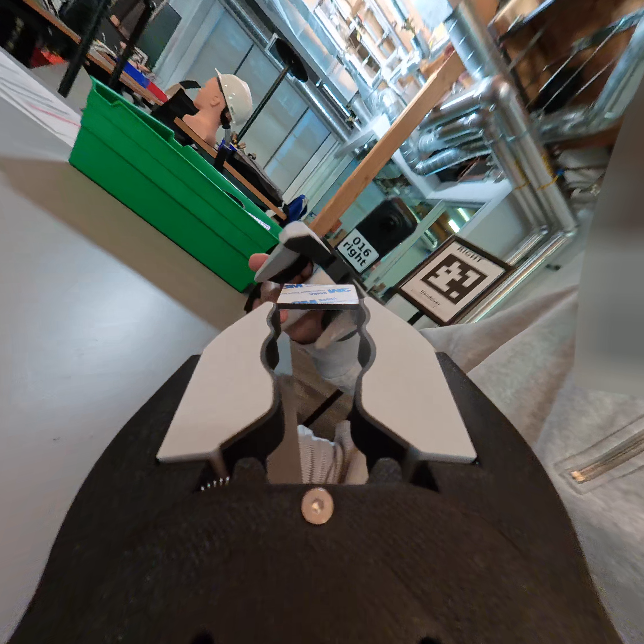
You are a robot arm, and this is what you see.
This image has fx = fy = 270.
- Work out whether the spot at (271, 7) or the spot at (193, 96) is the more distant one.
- the spot at (193, 96)
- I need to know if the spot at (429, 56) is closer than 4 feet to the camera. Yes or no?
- no
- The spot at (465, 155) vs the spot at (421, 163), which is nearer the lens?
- the spot at (465, 155)
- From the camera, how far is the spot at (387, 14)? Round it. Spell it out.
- ten feet
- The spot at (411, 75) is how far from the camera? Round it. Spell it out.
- eleven feet
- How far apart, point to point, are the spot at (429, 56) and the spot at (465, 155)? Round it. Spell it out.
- four feet
